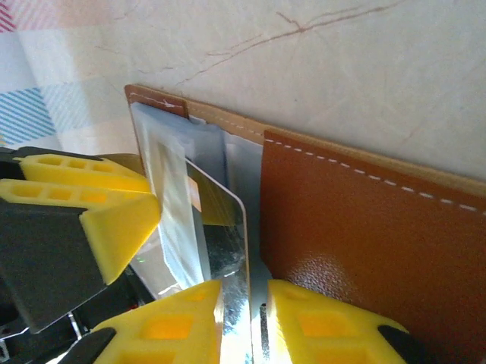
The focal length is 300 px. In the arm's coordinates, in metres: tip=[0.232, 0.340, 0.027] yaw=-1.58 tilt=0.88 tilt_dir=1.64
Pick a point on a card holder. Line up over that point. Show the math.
Card holder: at (375, 231)
Where the gripper would land: (244, 295)
Error right in the picture: about 0.029 m
Error up in the picture: about 0.037 m
Picture right, in the arm's axes = (cos(yaw), sin(yaw)) = (cos(-1.58), sin(-1.58)) = (-0.009, -1.000)
Picture up, in the arm's axes = (-sin(yaw), cos(yaw)) = (1.000, -0.009)
Move = error right * picture right + error up * picture up = 0.029 * (-0.009, -1.000) + 0.037 * (1.000, -0.009) = (0.037, -0.029) m
New position = tip + move = (0.232, 0.340) + (0.037, -0.029) = (0.269, 0.311) m
Length of the move = sqrt(0.037^2 + (-0.029)^2) = 0.047 m
Lined up already (within 0.02 m)? 0.047 >= 0.02, so no
